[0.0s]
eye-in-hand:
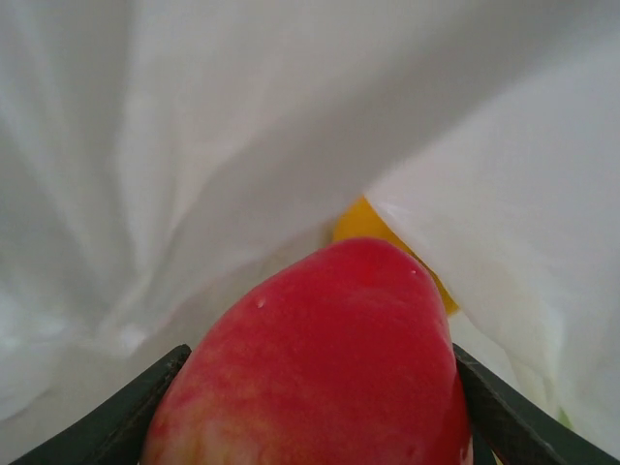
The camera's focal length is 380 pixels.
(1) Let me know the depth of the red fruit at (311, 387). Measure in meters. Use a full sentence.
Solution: In camera coordinates, the red fruit at (311, 387) has a depth of 0.060 m.
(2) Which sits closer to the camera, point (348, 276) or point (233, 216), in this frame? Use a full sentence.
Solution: Of point (233, 216) and point (348, 276), the one nearer the lens is point (348, 276).
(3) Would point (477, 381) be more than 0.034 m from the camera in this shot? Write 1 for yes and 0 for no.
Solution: 1
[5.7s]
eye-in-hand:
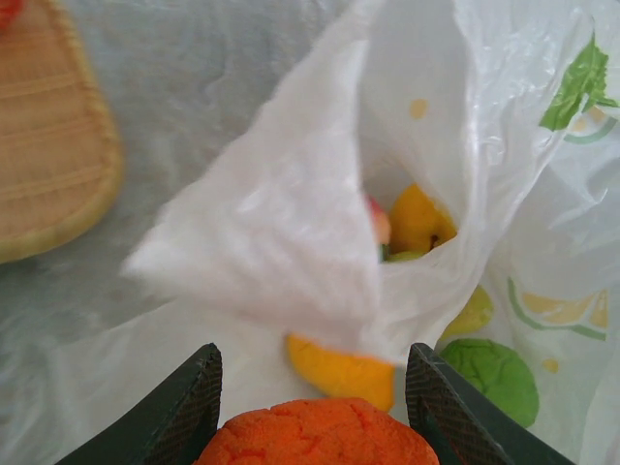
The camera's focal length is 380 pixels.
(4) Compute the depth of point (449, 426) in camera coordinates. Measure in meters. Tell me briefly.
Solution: The camera sees point (449, 426) at a depth of 0.067 m.
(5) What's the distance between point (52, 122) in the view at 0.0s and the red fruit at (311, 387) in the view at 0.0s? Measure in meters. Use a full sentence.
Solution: The vector from point (52, 122) in the view at 0.0s to the red fruit at (311, 387) in the view at 0.0s has a length of 0.151 m.
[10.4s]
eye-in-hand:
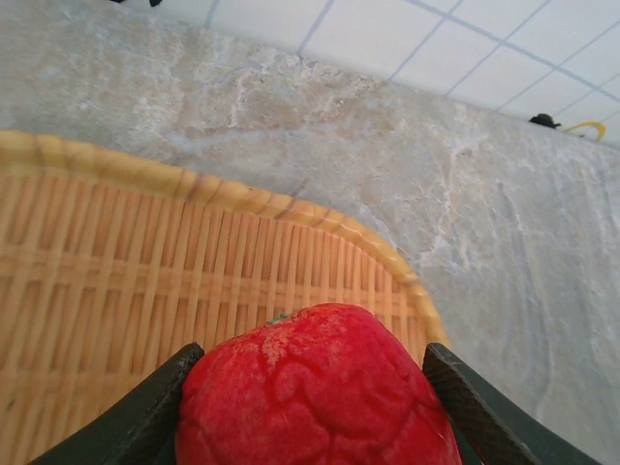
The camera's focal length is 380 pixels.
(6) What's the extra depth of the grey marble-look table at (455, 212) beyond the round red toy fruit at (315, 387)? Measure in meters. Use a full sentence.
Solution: The front-to-back separation from the round red toy fruit at (315, 387) back to the grey marble-look table at (455, 212) is 0.167 m.
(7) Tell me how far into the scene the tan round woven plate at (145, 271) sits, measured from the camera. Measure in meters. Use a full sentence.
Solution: From the lens, the tan round woven plate at (145, 271) is about 0.112 m away.
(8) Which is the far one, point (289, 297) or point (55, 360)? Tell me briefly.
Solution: For point (289, 297) versus point (55, 360), the deeper object is point (289, 297).
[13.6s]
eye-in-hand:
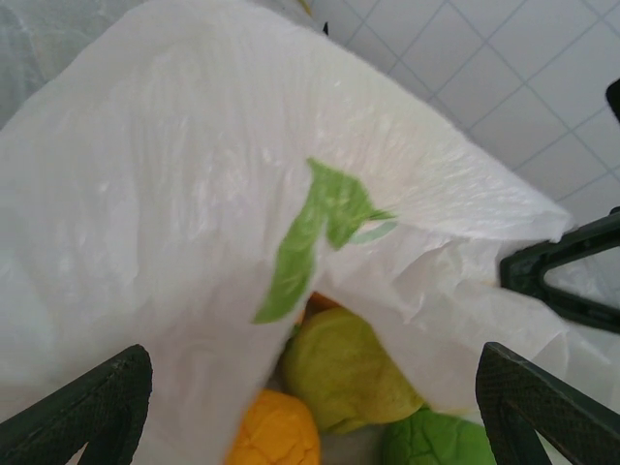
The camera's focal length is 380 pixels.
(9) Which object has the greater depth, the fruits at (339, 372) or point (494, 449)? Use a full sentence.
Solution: Between the fruits at (339, 372) and point (494, 449), the one lying at greater depth is the fruits at (339, 372).
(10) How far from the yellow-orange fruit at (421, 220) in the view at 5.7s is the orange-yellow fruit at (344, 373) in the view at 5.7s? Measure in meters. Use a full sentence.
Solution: From the orange-yellow fruit at (344, 373) in the view at 5.7s to the yellow-orange fruit at (421, 220) in the view at 5.7s it is 0.135 m.
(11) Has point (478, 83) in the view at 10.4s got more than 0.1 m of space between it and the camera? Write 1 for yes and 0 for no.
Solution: 1
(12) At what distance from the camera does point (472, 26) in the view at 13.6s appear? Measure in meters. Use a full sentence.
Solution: From where the picture was taken, point (472, 26) in the view at 13.6s is about 0.457 m away.
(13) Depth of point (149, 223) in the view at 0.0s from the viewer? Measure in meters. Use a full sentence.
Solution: Seen from the camera, point (149, 223) in the view at 0.0s lies at a depth of 0.157 m.
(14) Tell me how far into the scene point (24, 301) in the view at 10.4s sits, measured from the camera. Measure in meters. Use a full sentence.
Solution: The depth of point (24, 301) in the view at 10.4s is 0.097 m.
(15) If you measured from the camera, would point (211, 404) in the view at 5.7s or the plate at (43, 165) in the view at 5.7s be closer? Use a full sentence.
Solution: Between the plate at (43, 165) in the view at 5.7s and point (211, 404) in the view at 5.7s, the nearer to the camera turns out to be point (211, 404) in the view at 5.7s.
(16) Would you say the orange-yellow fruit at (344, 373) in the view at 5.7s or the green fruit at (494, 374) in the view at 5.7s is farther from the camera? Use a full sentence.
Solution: Of the orange-yellow fruit at (344, 373) in the view at 5.7s and the green fruit at (494, 374) in the view at 5.7s, the more remote from the camera is the green fruit.
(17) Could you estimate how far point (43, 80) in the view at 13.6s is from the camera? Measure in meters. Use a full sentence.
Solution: The camera sees point (43, 80) in the view at 13.6s at a depth of 0.263 m.
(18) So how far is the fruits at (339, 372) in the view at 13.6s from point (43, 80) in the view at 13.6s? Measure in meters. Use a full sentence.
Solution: The real-world distance between the fruits at (339, 372) in the view at 13.6s and point (43, 80) in the view at 13.6s is approximately 0.278 m.
